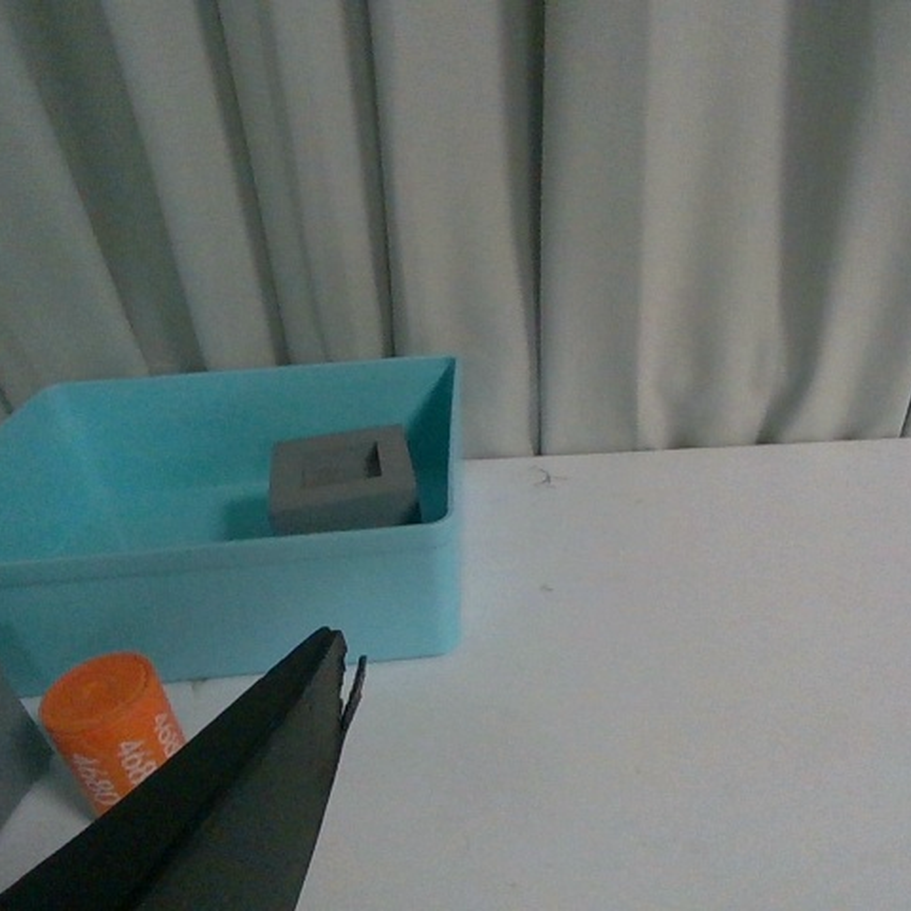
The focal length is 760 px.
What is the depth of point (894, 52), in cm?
48.1
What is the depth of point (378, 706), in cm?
42.3
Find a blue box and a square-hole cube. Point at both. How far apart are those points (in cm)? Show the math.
Blue box: pixel (112, 530), depth ≈ 57.7 cm
Square-hole cube: pixel (336, 483), depth ≈ 47.2 cm
Difference in the image plane ≈ 20.8 cm
Depth difference = 57.7 − 47.2 = 10.5 cm
Total distance = √(difference in the image plane² + depth difference²) = √(20.8² + 10.5²) = 23.3 cm
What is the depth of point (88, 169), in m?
0.527
